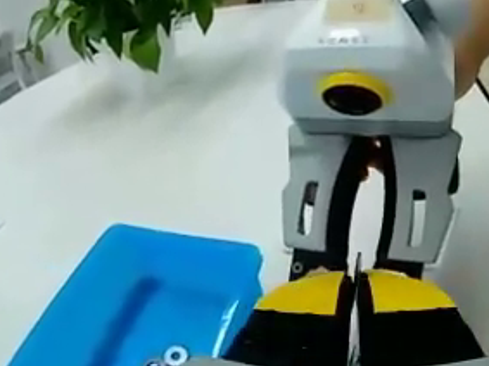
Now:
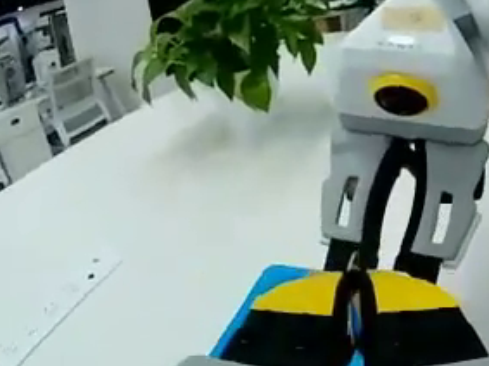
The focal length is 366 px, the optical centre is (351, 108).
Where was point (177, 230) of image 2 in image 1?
[54, 194]
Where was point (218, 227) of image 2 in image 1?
[92, 189]
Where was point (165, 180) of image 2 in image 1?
[53, 145]
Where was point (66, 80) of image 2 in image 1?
out of view
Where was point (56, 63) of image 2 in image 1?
out of view
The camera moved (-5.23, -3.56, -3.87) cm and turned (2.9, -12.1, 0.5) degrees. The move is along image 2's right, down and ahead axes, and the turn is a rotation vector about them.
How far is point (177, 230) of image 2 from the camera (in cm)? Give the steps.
Match in image 1: (54, 194)
Lens distortion: too large to triangulate
Depth ≈ 41.9 cm
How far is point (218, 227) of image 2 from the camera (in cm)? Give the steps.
Match in image 1: (92, 189)
Lens distortion: too large to triangulate
Depth ≈ 42.1 cm
